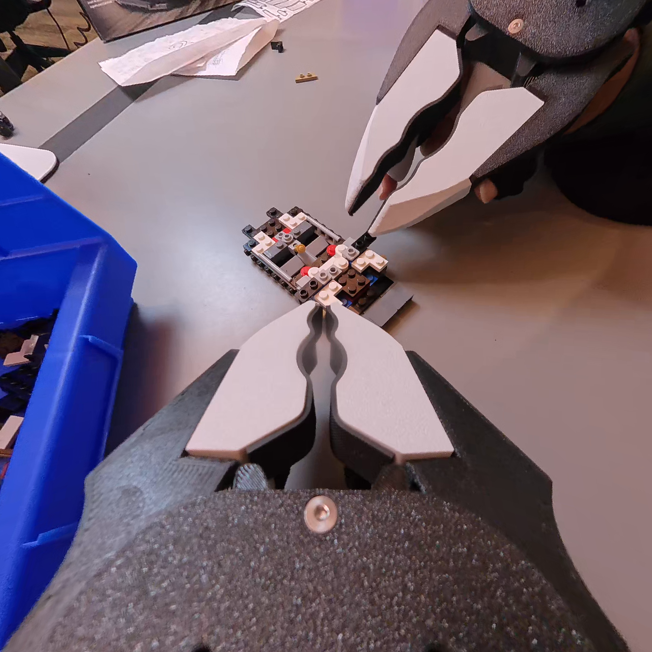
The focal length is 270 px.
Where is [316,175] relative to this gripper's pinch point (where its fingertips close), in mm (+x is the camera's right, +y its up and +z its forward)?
(-7, 122, 96)

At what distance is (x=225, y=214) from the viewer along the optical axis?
0.23m

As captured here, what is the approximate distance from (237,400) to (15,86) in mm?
635

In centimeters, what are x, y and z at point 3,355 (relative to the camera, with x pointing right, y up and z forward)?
(-20.3, -1.8, 17.2)

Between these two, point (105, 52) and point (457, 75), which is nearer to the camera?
point (457, 75)

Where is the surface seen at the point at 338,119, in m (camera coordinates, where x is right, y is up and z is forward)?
(0.012, 0.208, 0.275)

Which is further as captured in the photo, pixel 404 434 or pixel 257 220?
pixel 257 220

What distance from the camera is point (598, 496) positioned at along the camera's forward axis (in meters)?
0.12

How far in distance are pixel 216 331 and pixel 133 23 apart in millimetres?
544

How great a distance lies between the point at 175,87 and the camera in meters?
0.33

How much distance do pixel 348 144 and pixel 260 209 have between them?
0.11 meters

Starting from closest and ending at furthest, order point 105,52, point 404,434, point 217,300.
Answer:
point 404,434 < point 217,300 < point 105,52

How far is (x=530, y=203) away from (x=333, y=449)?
0.778ft

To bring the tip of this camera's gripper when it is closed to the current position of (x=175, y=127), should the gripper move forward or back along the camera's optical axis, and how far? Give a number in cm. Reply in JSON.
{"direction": "forward", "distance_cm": 14.6}

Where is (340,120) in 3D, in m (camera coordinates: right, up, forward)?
(0.014, 0.205, 0.273)

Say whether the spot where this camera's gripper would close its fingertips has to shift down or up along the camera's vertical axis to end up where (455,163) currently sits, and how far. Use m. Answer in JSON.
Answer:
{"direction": "up", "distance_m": 0.072}

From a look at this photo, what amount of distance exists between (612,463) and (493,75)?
20.2 cm

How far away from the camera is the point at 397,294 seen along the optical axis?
0.17m

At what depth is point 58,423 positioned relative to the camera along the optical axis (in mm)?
109

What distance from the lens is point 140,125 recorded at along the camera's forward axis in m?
0.30

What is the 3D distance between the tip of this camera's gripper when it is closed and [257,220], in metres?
0.12

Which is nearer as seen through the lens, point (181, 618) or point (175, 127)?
point (181, 618)

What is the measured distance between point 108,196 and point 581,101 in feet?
1.09

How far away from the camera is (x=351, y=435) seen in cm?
6.7

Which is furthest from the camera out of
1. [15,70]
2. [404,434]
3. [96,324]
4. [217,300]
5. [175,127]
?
[15,70]

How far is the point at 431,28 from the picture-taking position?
13.8 centimetres

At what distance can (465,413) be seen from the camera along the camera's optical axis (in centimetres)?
7.3
